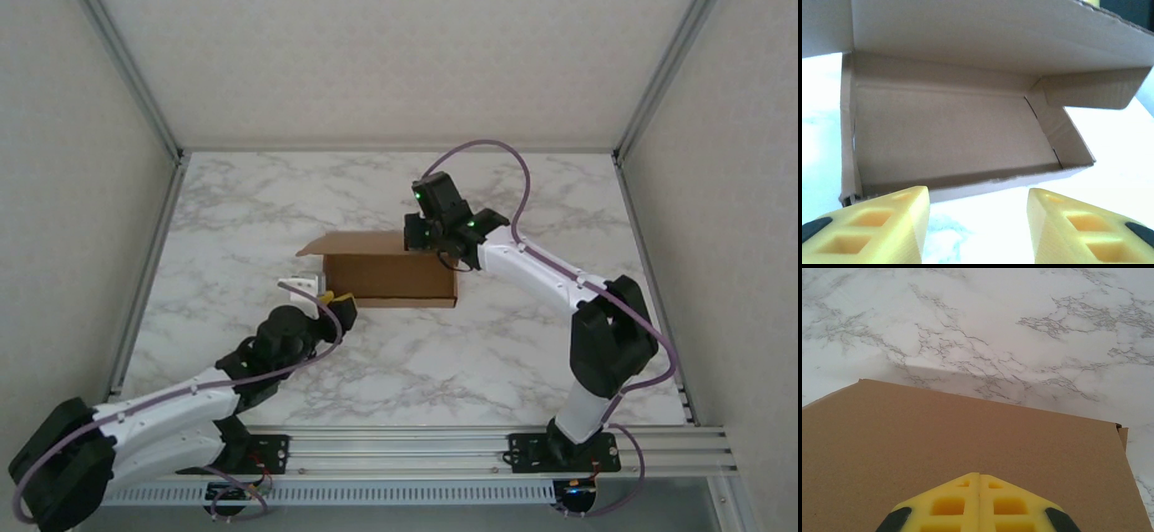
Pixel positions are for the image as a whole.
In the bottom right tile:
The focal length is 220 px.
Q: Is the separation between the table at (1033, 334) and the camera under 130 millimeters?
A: nope
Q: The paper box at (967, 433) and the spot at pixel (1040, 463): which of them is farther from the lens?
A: the paper box at (967, 433)
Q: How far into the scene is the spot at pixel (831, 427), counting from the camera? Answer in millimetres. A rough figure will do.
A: about 194 millimeters
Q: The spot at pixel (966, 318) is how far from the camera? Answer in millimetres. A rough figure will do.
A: about 310 millimeters
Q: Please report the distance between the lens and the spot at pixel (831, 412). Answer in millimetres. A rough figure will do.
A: about 212 millimeters
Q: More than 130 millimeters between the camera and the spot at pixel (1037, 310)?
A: yep
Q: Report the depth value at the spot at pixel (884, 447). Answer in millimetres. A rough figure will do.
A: about 176 millimeters
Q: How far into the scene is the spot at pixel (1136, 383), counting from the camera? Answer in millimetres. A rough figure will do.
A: about 236 millimeters
